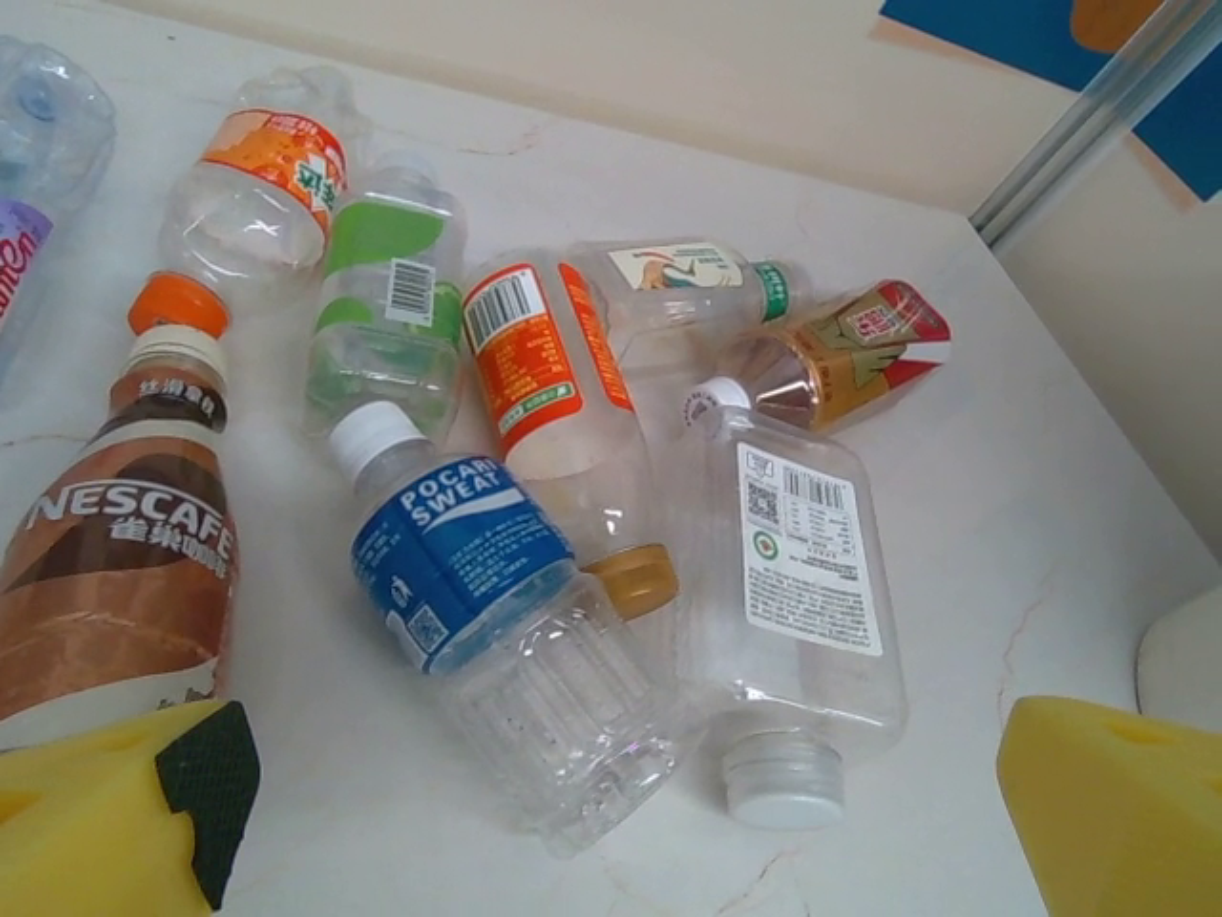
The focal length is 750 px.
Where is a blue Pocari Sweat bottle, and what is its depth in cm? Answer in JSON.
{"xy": [531, 660], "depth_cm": 21.9}
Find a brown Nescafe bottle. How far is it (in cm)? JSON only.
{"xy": [121, 558], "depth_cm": 18.8}
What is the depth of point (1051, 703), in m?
0.085
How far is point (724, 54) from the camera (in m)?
0.530
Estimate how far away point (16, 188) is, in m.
0.259
